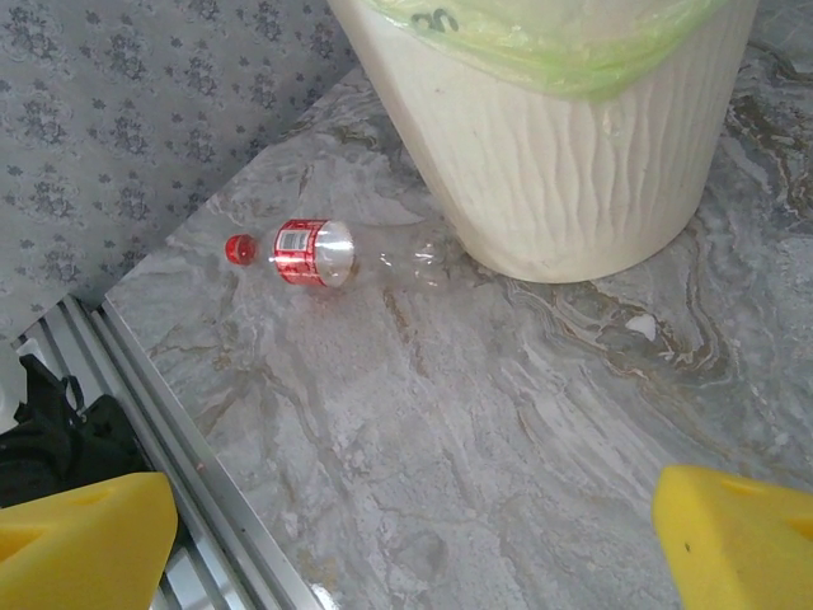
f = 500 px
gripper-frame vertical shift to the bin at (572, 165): 0.9 in up
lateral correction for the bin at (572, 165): right
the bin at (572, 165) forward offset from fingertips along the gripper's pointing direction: 8.6 in
